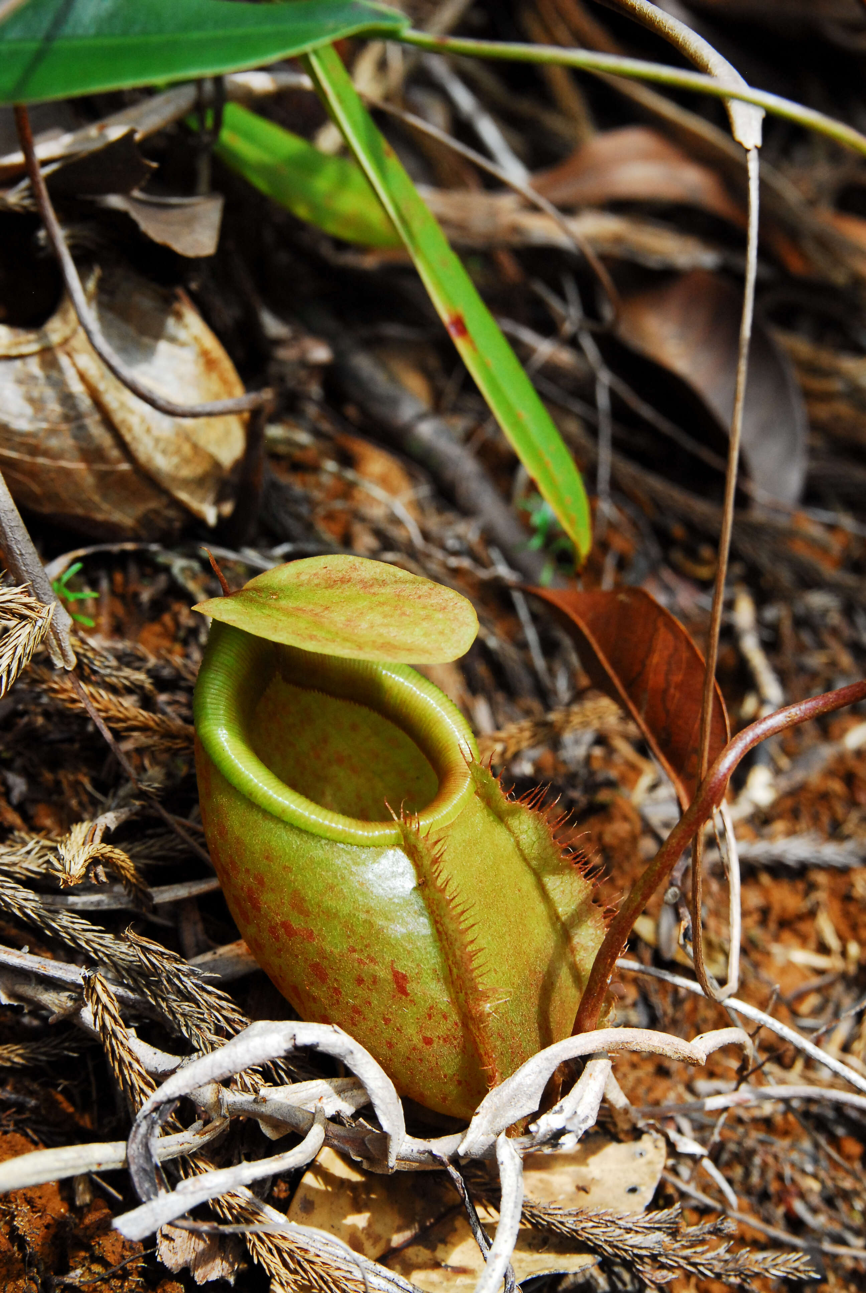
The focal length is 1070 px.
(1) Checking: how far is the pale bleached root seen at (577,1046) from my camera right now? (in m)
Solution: Approx. 0.176 m.
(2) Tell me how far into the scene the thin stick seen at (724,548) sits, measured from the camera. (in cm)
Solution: Approx. 16.9 cm.
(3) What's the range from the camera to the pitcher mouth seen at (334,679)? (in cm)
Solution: Approx. 19.7 cm.
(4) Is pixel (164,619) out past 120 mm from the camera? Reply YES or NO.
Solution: YES.
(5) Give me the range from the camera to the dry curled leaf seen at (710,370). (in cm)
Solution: Approx. 33.7 cm.
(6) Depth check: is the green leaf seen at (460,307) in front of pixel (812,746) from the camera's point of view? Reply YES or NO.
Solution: YES.
